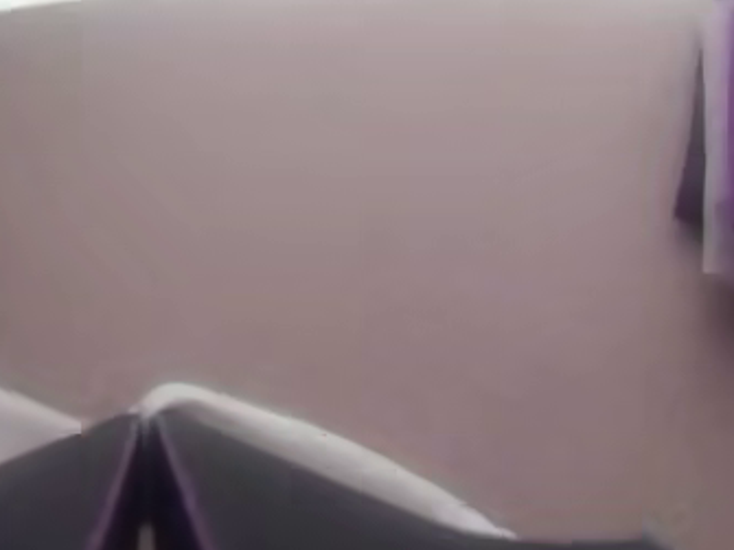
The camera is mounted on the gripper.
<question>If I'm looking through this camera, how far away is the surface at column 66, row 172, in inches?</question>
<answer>Around 23.5 inches</answer>
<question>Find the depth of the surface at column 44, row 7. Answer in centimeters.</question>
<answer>Around 72.2 centimeters</answer>
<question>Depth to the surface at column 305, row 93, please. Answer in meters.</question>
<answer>Around 0.552 meters</answer>
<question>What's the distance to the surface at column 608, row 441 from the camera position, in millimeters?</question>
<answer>Around 389 millimeters</answer>
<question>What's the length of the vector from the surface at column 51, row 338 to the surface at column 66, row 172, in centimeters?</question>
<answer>Around 15.6 centimeters</answer>
